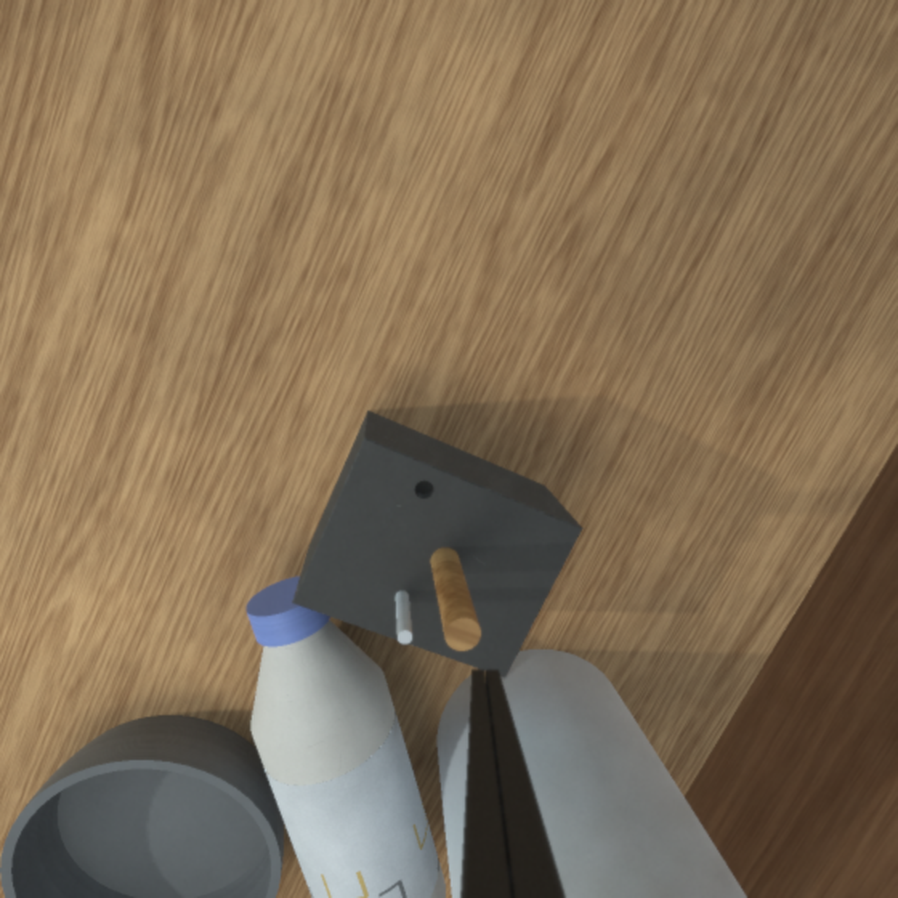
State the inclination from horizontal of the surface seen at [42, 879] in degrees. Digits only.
83

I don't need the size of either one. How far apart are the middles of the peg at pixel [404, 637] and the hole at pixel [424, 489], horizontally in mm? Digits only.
40

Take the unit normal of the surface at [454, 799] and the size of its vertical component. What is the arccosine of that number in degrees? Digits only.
89

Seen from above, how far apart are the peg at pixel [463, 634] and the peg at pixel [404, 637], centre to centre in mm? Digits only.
20

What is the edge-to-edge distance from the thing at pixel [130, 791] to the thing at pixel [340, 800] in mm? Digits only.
5

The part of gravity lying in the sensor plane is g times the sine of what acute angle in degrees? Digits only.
15

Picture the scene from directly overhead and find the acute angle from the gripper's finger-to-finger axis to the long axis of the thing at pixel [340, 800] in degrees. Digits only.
77

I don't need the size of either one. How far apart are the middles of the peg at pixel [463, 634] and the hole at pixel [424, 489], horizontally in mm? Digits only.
27

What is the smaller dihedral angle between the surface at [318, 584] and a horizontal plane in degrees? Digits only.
0

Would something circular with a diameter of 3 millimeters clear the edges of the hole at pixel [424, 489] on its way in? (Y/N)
Y

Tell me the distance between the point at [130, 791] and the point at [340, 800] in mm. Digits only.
114

